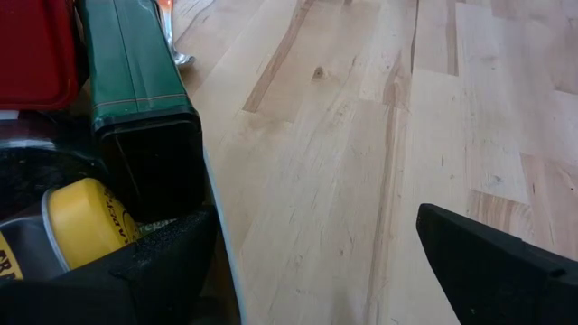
In the wrist camera view, aligning the jaws with the red pack takes a move of 83 mm to the left and 57 mm up.
Seen from the camera, the red pack lies at a depth of 83 mm.
